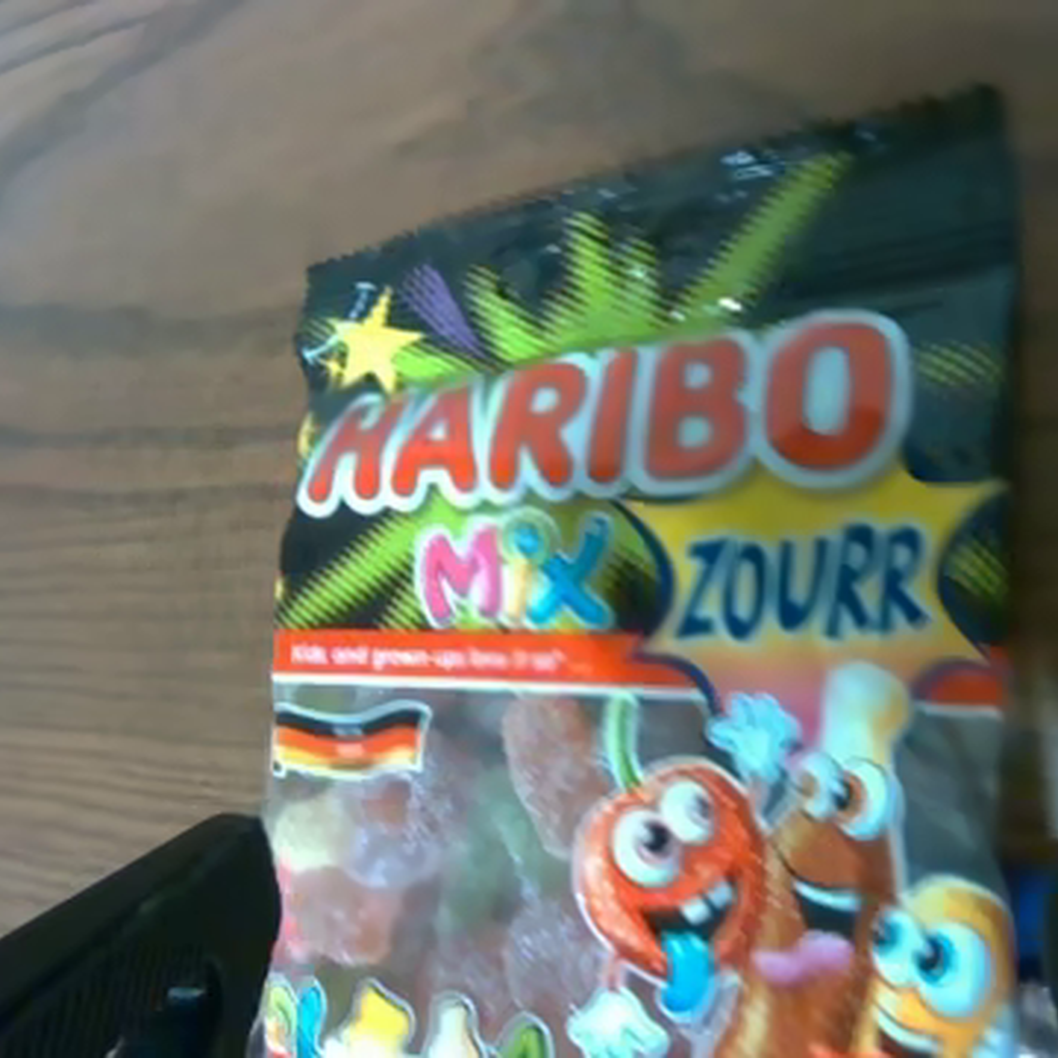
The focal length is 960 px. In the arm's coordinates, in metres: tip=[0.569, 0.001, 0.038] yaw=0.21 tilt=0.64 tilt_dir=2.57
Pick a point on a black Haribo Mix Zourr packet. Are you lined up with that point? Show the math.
Black Haribo Mix Zourr packet: at (645, 589)
Going straight down, the gripper lands at: (727, 807)
Gap right in the image ≈ -0.013 m
Gap up in the image ≈ 0.025 m
Image right, in the arm's axes = (cos(yaw), sin(yaw)) = (cos(0.21), sin(0.21)) = (0.978, 0.208)
Image up, in the arm's axes = (-sin(yaw), cos(yaw)) = (-0.208, 0.978)
Move = gap right * image right + gap up * image up = -0.013 * (0.978, 0.208) + 0.025 * (-0.208, 0.978) = (-0.018, 0.022) m
Goal = tip + move = (0.569, 0.001) + (-0.018, 0.022) = (0.551, 0.023) m
Length of the move = sqrt((-0.018)^2 + 0.022^2) = 0.028 m
Lined up (within 0.02 m)? 0.028 >= 0.02, so no
